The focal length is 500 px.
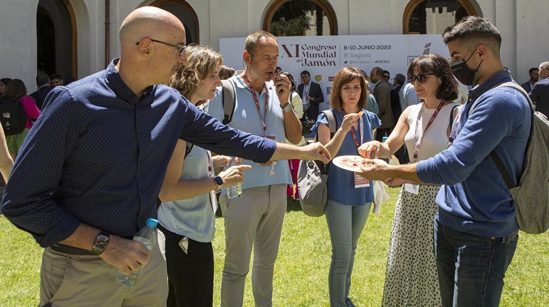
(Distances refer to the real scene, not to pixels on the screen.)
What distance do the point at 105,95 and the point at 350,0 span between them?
1394 cm

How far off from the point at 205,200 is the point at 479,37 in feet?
6.41

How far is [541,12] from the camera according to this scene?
14844 millimetres

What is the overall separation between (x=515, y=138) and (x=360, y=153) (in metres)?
1.46

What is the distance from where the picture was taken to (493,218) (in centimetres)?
268

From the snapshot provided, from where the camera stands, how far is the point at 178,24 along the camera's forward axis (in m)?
2.36

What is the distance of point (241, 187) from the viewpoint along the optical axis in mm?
3781

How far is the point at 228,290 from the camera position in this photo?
3.77m

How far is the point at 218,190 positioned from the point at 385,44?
449 inches

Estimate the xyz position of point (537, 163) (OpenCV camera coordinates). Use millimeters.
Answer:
(1396, 55, 2654)

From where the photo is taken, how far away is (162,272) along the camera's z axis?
252 cm

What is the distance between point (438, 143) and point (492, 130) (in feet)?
4.40

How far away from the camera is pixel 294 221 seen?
759 cm

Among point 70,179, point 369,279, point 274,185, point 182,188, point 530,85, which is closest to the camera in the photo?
point 70,179

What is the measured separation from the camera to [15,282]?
5.21m

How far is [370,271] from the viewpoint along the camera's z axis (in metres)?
5.56

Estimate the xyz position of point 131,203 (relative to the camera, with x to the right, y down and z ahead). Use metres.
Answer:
(-0.64, 0.23, 2.23)

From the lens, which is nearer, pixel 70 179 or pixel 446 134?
pixel 70 179

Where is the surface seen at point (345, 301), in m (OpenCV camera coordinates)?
(0.63, 1.32, 4.47)

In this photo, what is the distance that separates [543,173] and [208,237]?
201 centimetres

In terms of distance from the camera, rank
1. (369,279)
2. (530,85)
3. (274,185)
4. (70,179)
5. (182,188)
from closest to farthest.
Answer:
(70,179)
(182,188)
(274,185)
(369,279)
(530,85)

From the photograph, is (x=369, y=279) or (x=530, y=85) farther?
(x=530, y=85)
